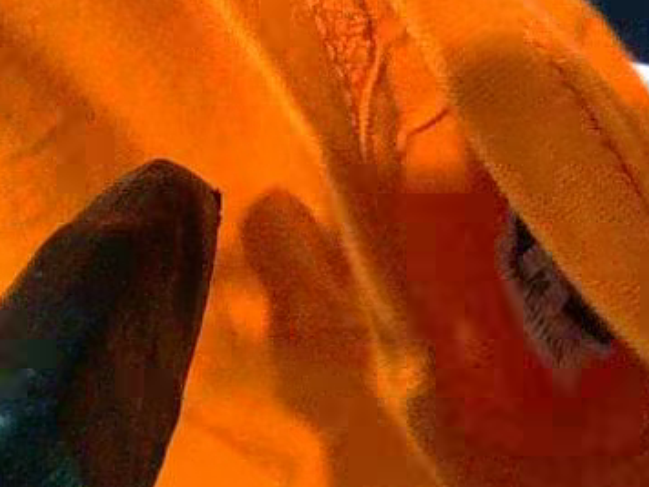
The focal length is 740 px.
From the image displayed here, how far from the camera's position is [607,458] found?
0.097 meters

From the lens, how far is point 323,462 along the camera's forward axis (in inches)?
5.41

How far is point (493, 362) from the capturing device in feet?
0.361

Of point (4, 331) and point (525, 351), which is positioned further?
point (525, 351)

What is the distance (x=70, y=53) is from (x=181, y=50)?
0.016 metres

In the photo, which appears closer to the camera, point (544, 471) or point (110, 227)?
point (110, 227)

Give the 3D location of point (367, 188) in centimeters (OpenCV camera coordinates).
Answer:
(0.7, -0.8, 11.1)

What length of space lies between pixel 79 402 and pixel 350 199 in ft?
0.174

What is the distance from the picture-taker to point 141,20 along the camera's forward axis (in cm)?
11.0

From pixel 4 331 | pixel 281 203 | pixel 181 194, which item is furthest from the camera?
pixel 281 203

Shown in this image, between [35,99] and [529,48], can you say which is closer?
[529,48]

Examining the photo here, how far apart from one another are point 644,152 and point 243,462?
9.3 centimetres

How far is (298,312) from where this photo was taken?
0.415ft

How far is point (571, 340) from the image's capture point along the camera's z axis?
0.101 m

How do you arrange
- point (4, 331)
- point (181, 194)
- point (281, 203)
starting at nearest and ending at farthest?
point (4, 331) < point (181, 194) < point (281, 203)

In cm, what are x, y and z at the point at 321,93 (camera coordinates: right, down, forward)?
(0.0, -2.2, 10.8)

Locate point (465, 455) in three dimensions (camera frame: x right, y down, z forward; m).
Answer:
(0.020, 0.030, 0.106)

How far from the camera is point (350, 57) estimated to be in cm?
10.9

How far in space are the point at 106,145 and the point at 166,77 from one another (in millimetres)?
14

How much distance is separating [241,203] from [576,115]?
2.29 inches

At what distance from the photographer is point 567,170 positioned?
7.9 cm

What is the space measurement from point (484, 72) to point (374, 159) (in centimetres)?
3.7

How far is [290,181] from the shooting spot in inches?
4.60
